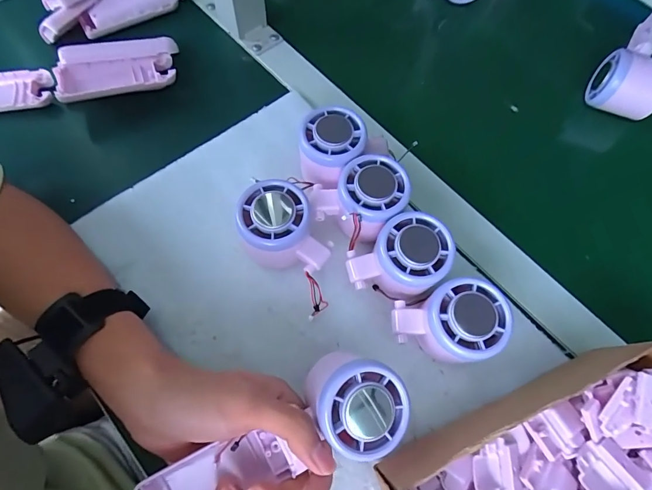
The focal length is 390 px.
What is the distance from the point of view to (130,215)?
339 millimetres

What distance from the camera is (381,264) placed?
0.282m

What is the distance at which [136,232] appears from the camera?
13.13 inches

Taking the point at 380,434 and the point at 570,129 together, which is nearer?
the point at 380,434

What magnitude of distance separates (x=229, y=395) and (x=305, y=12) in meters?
0.589

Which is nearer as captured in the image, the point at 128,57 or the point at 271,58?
the point at 128,57

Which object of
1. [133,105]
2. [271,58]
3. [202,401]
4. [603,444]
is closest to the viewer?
[202,401]

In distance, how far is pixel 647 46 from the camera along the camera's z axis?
0.395 meters

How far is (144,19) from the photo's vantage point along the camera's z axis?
1.417 feet

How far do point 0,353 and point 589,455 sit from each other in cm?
38.7

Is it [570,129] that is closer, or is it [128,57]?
[128,57]

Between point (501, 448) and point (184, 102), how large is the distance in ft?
1.312

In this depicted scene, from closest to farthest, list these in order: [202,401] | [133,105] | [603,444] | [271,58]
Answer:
[202,401], [603,444], [133,105], [271,58]

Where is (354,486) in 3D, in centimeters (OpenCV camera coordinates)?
(2.0, 16.6, 26.5)

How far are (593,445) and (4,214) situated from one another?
417mm

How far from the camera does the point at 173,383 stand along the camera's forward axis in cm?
22.8

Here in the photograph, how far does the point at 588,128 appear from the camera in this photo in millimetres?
441

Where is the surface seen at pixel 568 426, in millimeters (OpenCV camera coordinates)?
(156, 117, 248)

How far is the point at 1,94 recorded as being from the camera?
407 millimetres

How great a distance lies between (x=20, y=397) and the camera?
0.238 metres

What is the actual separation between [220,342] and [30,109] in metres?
0.311

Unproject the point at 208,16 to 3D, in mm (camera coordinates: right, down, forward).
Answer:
(-138, -268, 452)

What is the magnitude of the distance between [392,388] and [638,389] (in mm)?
150
